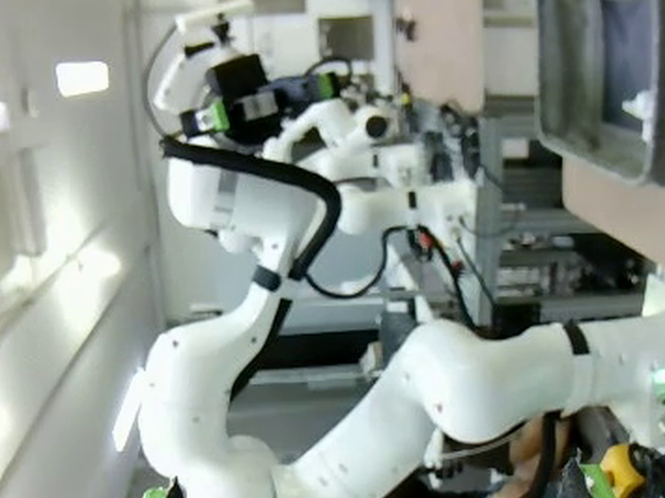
Could you check which is nearer to the camera, point [36, 144] or point [494, 411]?
point [494, 411]
What's the distance to point [303, 344] from the camera position in m?
about 5.65 m
Distance between point [494, 411] and point [36, 144] please
Use m.
about 3.18 m
Distance from point [75, 319] to point [591, 263] in m?
about 2.67 m
